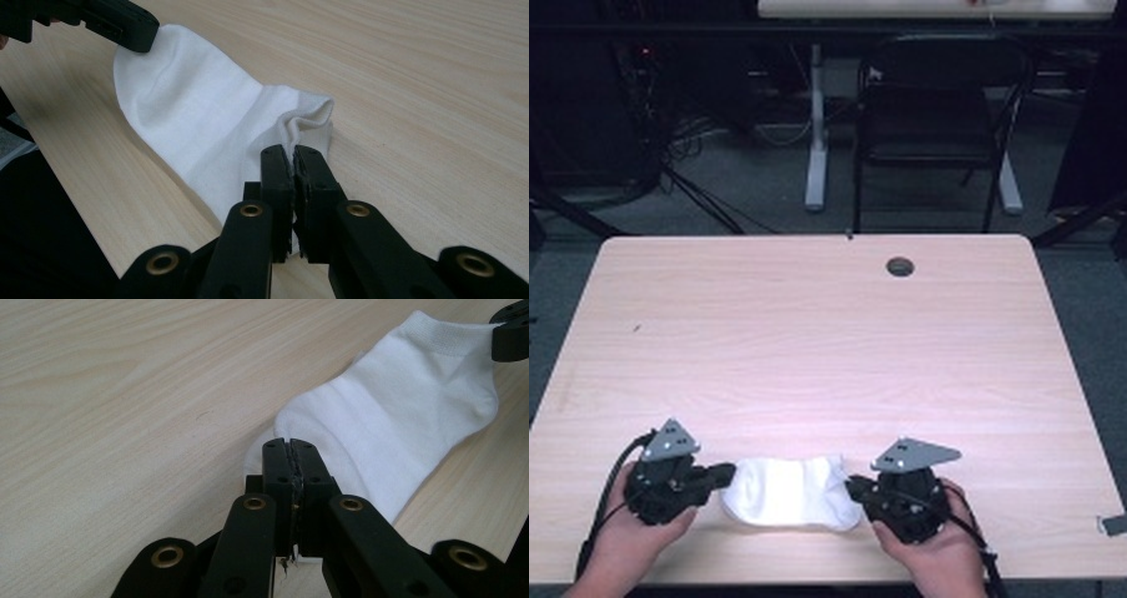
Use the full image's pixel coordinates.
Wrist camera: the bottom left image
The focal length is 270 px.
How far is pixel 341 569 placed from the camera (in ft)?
0.228

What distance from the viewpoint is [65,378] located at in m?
0.163

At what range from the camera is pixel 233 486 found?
0.488 feet

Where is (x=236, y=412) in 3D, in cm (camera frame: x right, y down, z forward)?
(-1.8, -2.3, 17.1)

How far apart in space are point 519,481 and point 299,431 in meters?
0.167

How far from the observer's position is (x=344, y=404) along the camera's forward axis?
0.556ft

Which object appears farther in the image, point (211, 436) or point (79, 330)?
point (79, 330)

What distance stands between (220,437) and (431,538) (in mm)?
135

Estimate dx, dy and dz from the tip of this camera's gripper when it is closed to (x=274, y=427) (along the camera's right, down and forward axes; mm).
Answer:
(-4, -18, 20)

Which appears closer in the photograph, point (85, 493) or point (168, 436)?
point (85, 493)

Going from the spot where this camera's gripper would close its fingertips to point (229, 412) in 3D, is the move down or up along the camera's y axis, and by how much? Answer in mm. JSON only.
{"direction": "up", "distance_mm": 30}

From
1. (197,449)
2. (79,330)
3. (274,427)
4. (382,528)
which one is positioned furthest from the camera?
(79,330)

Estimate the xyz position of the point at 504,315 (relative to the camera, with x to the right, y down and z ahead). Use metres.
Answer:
(0.138, -0.076, 0.155)

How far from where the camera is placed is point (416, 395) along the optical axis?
0.170 m

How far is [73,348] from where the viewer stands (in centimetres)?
17.4

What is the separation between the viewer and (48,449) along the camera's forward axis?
14.1 cm

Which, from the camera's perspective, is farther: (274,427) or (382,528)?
(274,427)

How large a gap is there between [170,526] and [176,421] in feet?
0.202

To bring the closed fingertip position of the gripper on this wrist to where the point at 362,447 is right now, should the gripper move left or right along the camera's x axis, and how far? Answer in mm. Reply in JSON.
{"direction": "right", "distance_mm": 50}

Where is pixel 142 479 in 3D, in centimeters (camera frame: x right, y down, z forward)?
(-6.4, 1.6, 14.2)

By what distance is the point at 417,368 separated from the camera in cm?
16.8

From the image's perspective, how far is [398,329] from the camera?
0.167 meters

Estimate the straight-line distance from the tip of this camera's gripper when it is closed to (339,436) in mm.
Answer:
59

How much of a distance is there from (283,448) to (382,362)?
110 mm

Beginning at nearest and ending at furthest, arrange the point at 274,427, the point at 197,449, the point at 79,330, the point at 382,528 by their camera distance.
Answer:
1. the point at 382,528
2. the point at 274,427
3. the point at 197,449
4. the point at 79,330

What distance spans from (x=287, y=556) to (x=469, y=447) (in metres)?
0.178

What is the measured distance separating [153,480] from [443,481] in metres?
0.176
